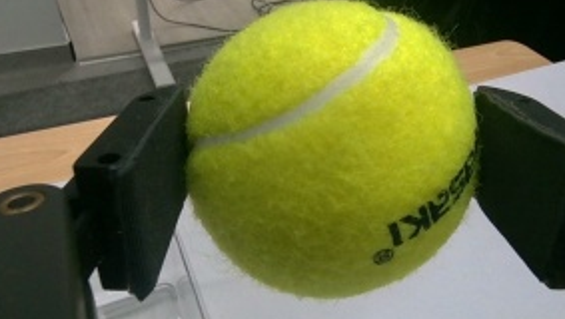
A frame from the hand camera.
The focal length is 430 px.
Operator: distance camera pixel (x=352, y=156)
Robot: It's about 6.7 centimetres away.
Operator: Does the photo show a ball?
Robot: Yes.
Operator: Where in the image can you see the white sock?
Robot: The camera can't see the white sock from here.
